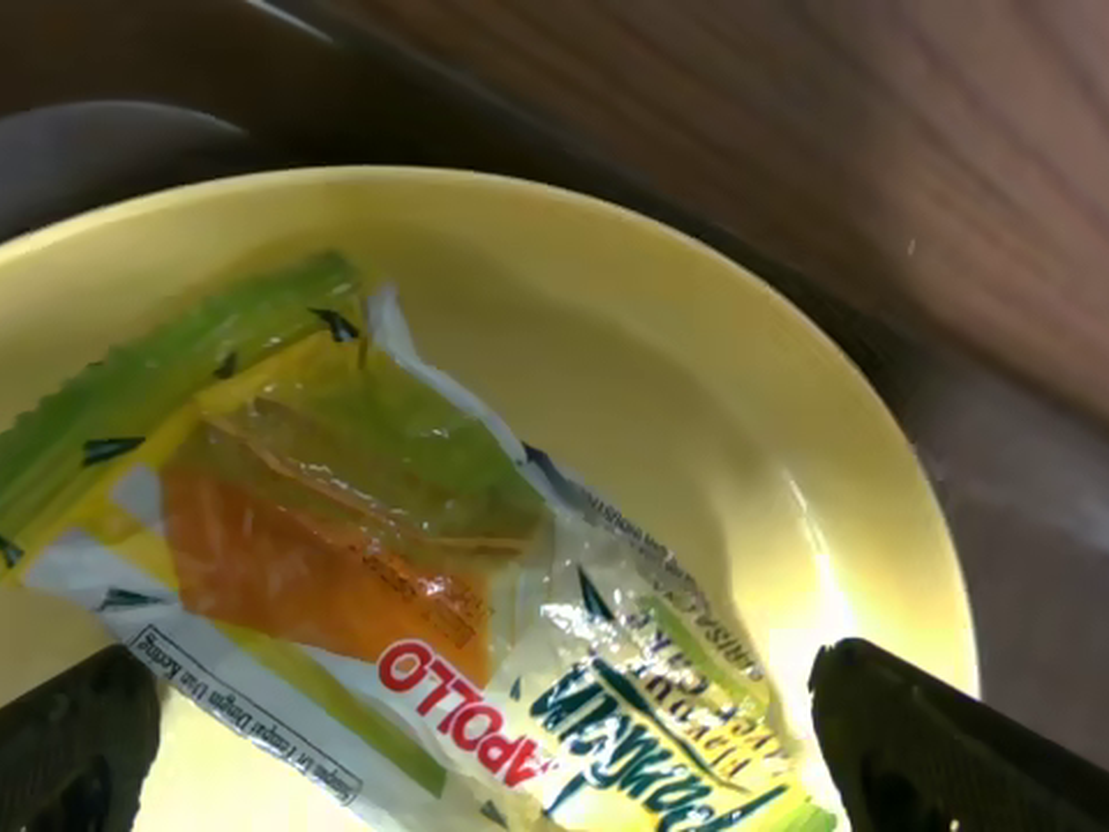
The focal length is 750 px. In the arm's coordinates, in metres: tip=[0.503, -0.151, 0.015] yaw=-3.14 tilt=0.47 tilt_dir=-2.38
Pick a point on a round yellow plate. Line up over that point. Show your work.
Round yellow plate: pixel (749, 417)
Going straight down, the gripper lands at: (465, 673)
Gap right in the image: about 0.044 m
Gap up in the image: about 0.032 m
Image right, in the arm's axes = (cos(yaw), sin(yaw)) = (cos(-3.14), sin(-3.14)) = (-1.000, -0.002)
Image up, in the arm's axes = (-sin(yaw), cos(yaw)) = (0.002, -1.000)
Move = gap right * image right + gap up * image up = 0.044 * (-1.000, -0.002) + 0.032 * (0.002, -1.000) = (-0.044, -0.032) m
Goal = tip + move = (0.503, -0.151) + (-0.044, -0.032) = (0.459, -0.183) m
Length of the move = sqrt((-0.044)^2 + (-0.032)^2) = 0.054 m
Lined up before the move (within 0.02 m)? 0.054 >= 0.02, so no
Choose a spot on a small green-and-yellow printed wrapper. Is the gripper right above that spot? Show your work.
Small green-and-yellow printed wrapper: pixel (359, 555)
Going straight down, the gripper lands at: (465, 673)
Gap right in the image: about -0.014 m
Gap up in the image: about 0.018 m
Image right, in the arm's axes = (cos(yaw), sin(yaw)) = (cos(-3.14), sin(-3.14)) = (-1.000, -0.002)
Image up, in the arm's axes = (-sin(yaw), cos(yaw)) = (0.002, -1.000)
Move = gap right * image right + gap up * image up = -0.014 * (-1.000, -0.002) + 0.018 * (0.002, -1.000) = (0.014, -0.018) m
Goal = tip + move = (0.503, -0.151) + (0.014, -0.018) = (0.517, -0.169) m
Length of the move = sqrt(0.014^2 + (-0.018)^2) = 0.023 m
Lined up (within 0.02 m)? 0.023 >= 0.02, so no
